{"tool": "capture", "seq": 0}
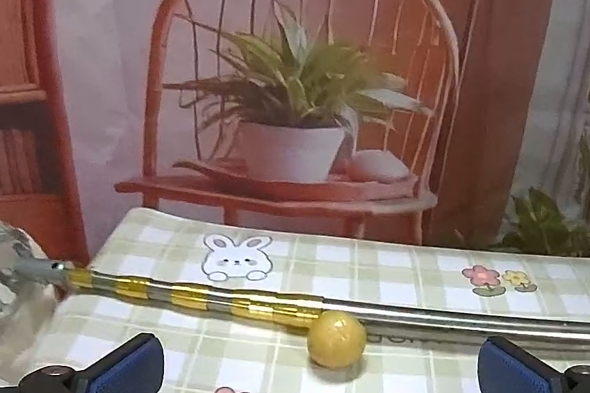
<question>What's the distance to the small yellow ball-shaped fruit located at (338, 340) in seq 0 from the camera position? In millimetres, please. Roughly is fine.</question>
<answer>About 386 mm</answer>
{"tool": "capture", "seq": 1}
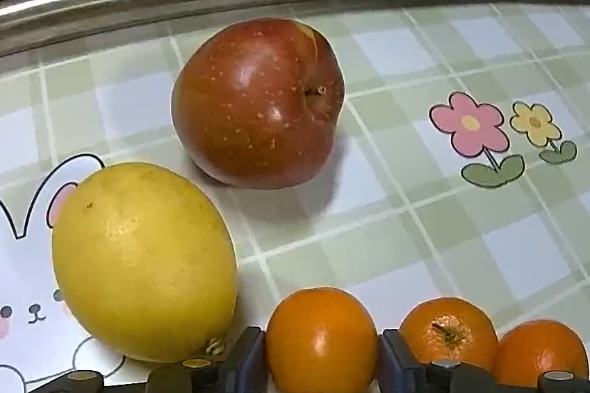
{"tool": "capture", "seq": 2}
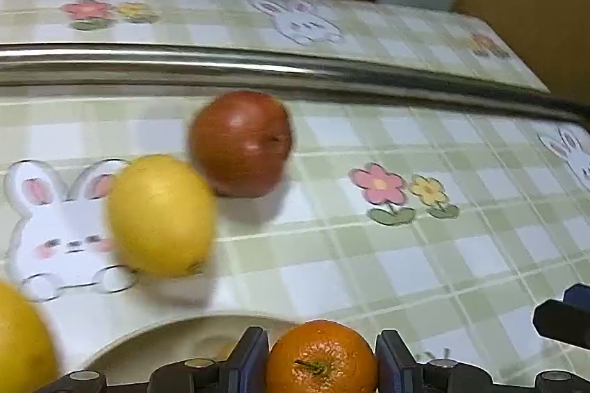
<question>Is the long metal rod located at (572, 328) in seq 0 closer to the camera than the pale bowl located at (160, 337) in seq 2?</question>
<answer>No</answer>
